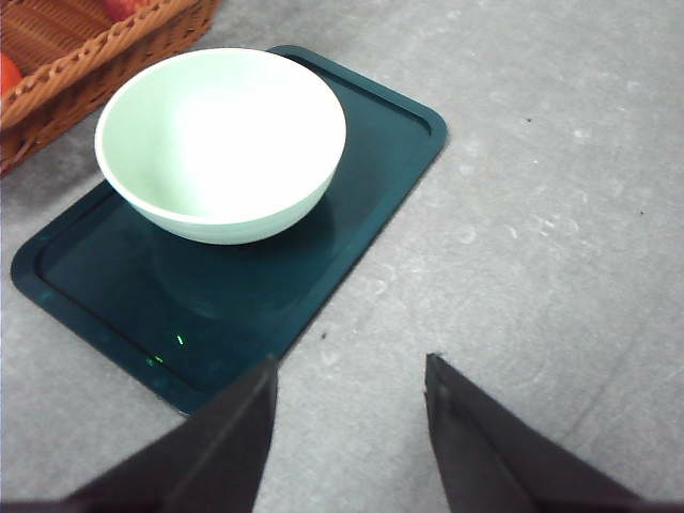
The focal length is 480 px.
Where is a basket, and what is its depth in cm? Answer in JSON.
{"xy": [102, 55], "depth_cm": 29.5}
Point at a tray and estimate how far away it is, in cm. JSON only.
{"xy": [247, 310], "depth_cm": 27.3}
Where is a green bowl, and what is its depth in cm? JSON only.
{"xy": [219, 140], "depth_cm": 31.6}
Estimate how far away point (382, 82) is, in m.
0.387
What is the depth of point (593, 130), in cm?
37.6
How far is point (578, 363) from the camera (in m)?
0.276
